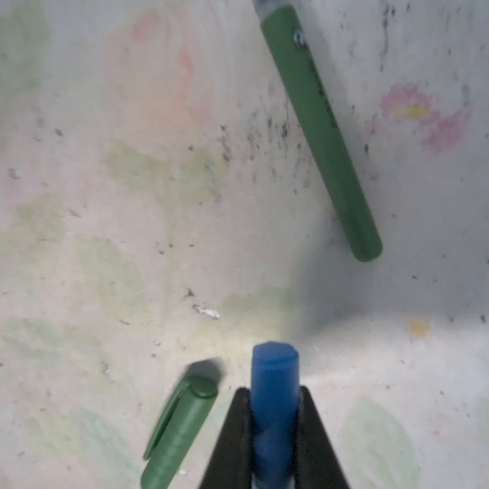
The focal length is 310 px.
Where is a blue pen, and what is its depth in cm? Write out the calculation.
Location: (274, 393)
Edge pixels: (252, 415), (296, 415)
Span in pixels = 296 − 252 = 44 px
Actual span ≈ 1.1 cm
Depth = focal length × actual span ÷ span in pixels = 310 × 1.1 ÷ 44 = 7.8 cm
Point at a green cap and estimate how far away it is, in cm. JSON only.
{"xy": [185, 413], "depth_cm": 12.6}
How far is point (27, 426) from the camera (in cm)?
15.9
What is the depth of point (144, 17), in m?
0.11
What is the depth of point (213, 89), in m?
0.11
